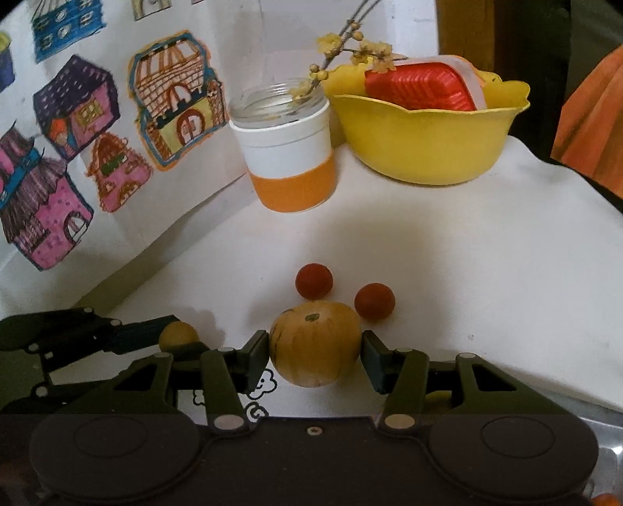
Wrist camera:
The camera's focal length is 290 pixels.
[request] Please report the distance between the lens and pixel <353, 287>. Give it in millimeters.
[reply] 206 mm
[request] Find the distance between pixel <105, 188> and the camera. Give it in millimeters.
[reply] 169 mm
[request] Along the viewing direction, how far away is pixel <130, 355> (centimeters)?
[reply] 19.4 cm
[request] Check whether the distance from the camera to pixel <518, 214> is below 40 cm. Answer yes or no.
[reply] yes
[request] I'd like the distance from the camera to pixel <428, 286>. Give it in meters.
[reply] 0.196 m
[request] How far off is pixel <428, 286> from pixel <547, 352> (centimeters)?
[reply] 10.3 cm
